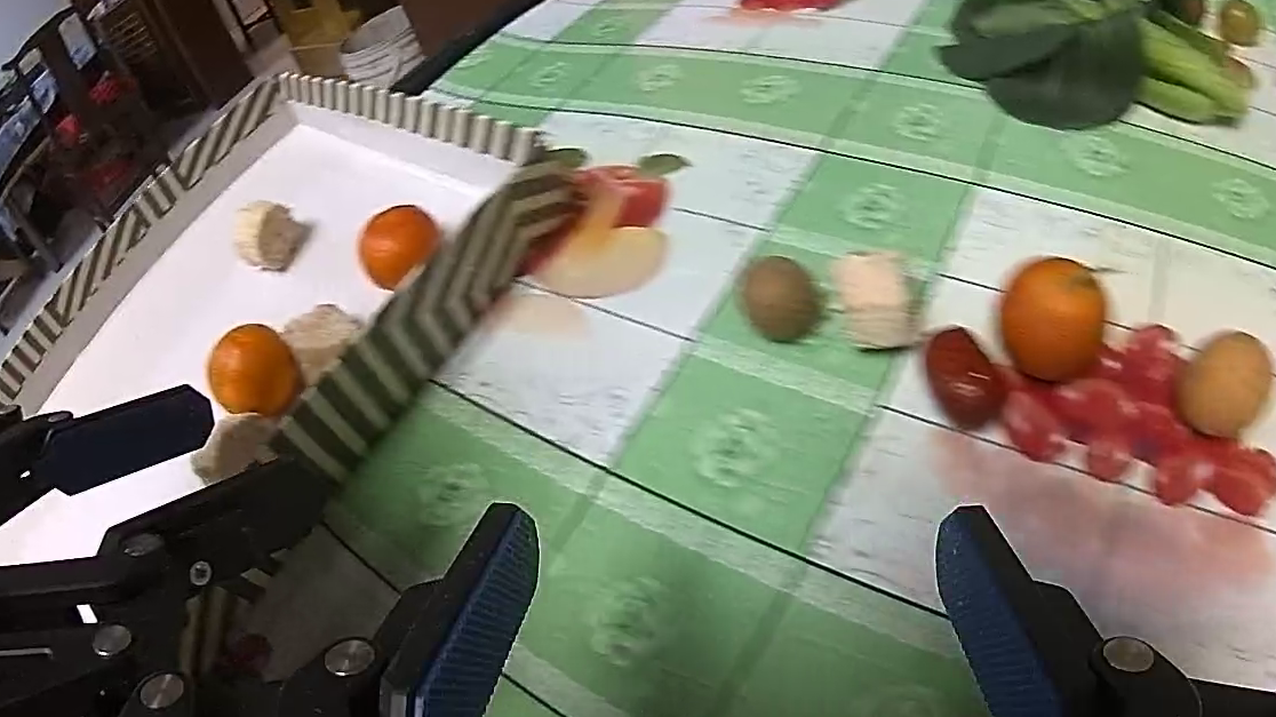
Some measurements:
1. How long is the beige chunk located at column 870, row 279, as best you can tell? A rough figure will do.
1 inch
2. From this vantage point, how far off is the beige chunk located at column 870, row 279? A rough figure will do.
7 inches
